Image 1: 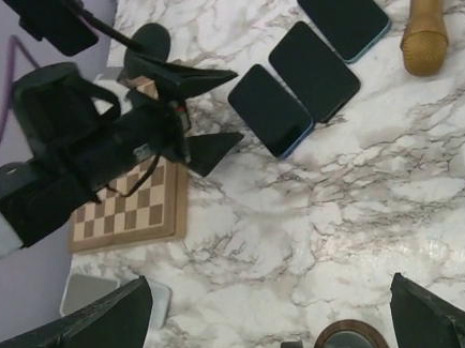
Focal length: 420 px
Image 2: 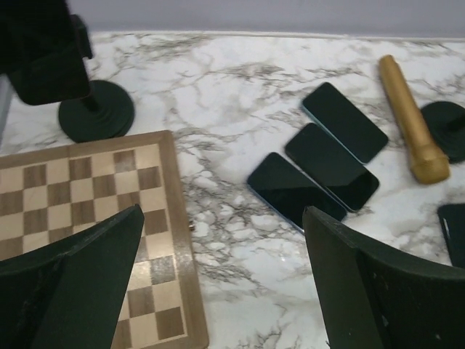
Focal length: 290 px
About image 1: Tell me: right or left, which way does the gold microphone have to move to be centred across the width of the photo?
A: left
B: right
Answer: A
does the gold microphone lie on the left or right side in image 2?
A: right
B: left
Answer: A
